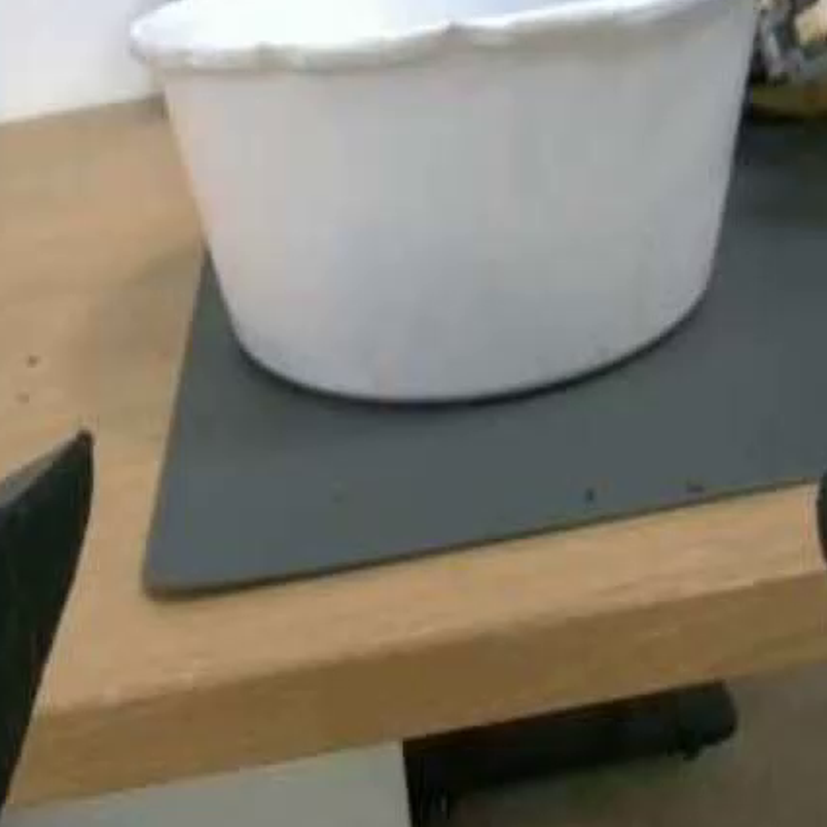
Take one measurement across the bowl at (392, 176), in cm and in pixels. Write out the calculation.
True size ≈ 17.6 cm
Opposite edges: (197, 212), (737, 115)
Size in pixels = √((737 − 197)² + (212 − 115)²) = 549 px
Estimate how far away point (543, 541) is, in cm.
24.8
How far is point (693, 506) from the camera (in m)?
0.251
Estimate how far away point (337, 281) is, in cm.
28.7
